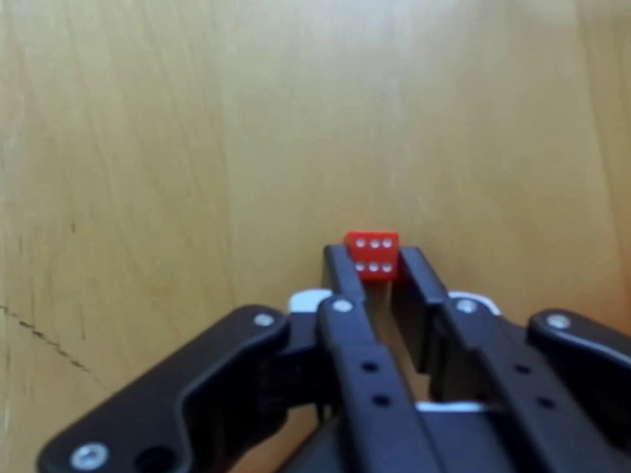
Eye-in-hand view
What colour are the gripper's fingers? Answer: Black or very dark grey
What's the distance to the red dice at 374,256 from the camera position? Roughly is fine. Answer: 0.17 m.
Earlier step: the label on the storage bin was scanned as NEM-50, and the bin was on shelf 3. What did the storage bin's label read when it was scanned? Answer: NEM-50
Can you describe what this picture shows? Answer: A gripper has its two fingers around a small red die with white dots, on a wooden surface.
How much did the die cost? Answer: I can't tell its price from the photo.
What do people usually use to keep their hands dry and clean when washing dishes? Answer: Rubber gloves
